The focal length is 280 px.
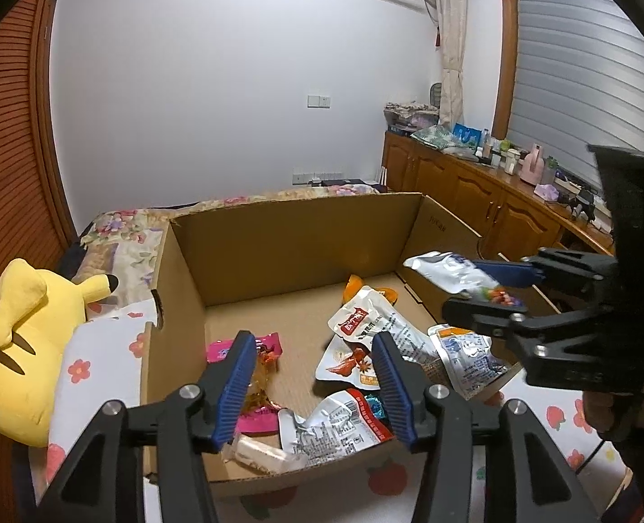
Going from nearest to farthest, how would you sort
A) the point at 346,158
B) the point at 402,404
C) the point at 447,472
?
the point at 447,472, the point at 402,404, the point at 346,158

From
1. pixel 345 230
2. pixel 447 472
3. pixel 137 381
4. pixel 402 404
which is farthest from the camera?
pixel 345 230

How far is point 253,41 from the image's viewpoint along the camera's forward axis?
1.34m

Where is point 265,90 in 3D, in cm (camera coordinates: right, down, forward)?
(-37.1, -116.0, 158.8)

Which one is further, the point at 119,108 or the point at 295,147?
the point at 295,147

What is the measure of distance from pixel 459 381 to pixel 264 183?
2005mm

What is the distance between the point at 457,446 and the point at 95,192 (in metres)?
2.27

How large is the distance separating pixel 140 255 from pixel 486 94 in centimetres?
223.0

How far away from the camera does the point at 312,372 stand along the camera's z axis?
0.855 ft

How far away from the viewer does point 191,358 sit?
203mm

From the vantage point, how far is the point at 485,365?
206mm

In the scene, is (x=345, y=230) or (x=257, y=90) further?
(x=257, y=90)

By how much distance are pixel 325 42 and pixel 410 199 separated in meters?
1.86

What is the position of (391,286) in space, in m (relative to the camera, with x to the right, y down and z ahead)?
(0.096, 0.034, 0.374)

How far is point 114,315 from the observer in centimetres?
57.7

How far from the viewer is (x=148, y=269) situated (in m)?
0.78

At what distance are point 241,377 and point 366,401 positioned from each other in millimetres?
151

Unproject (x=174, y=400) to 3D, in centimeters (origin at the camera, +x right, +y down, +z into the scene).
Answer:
(-4.4, 4.1, 6.7)

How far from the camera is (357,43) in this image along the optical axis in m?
1.56

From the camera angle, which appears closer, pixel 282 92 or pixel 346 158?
pixel 282 92

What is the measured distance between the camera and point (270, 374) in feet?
0.83

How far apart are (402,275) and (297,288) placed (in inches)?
5.86

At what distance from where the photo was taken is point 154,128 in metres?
1.44
